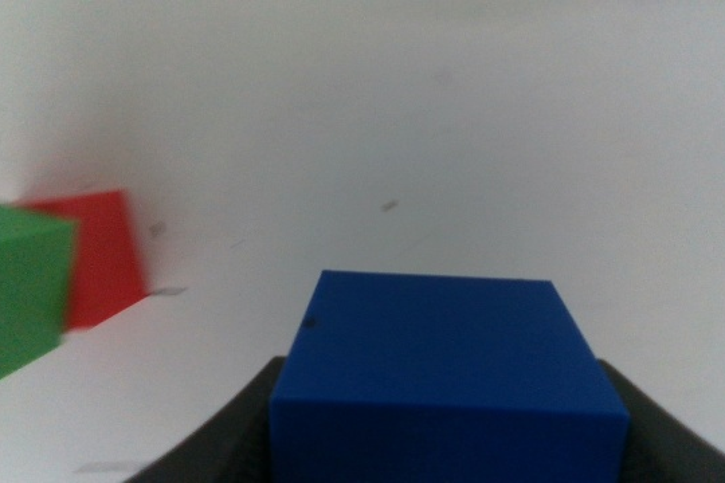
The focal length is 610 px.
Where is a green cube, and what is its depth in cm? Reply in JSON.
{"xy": [22, 240], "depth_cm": 19.8}
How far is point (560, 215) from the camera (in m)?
0.269
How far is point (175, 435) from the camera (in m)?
0.302
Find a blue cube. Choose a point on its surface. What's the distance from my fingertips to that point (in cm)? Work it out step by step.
Where the fingertips would meet: at (434, 401), depth ≈ 11.9 cm
Blue cube: at (443, 388), depth ≈ 10.4 cm
Forward = object depth - fingertip depth = 10.4 - 11.9 = -1.5 cm
Right of the fingertips ≈ 0.1 cm
Down from the fingertips ≈ -0.6 cm
Distance = √(forward² + right² + down²) = √((-1.5)² + 0.1² + (-0.6)²) = 1.6 cm
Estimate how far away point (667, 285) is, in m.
0.271
